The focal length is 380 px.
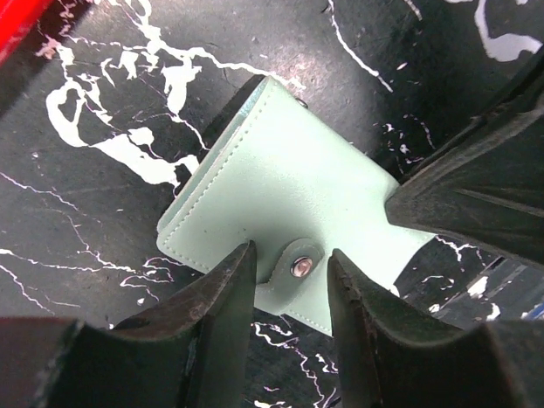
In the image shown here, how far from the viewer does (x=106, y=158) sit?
14.3 centimetres

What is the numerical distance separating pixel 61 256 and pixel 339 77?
131 mm

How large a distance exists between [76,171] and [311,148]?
0.087 meters

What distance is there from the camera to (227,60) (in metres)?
0.139

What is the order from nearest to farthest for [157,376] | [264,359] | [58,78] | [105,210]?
[157,376] < [58,78] < [105,210] < [264,359]

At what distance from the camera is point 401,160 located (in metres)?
0.172

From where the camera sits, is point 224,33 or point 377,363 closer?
point 377,363

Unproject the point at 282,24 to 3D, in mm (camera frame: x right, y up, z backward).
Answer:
(4, 66, -138)

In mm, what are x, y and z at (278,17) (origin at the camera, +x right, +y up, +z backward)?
(2, 67, -137)

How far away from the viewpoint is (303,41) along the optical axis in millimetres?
142

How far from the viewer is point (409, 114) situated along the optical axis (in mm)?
164

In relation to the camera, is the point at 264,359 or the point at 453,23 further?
the point at 264,359

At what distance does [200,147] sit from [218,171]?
0.016 m

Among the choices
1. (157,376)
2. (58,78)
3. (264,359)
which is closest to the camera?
(157,376)

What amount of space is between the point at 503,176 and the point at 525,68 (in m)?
0.037

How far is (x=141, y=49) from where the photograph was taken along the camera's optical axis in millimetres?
131

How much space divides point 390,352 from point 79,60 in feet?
0.428

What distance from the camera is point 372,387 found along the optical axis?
2.56 inches

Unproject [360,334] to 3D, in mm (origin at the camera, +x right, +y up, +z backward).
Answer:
(18, -27, -76)

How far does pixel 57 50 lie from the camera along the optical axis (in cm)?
12.6

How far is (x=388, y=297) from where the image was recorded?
9.1cm

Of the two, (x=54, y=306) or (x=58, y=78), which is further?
(x=54, y=306)

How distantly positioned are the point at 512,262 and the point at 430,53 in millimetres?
147
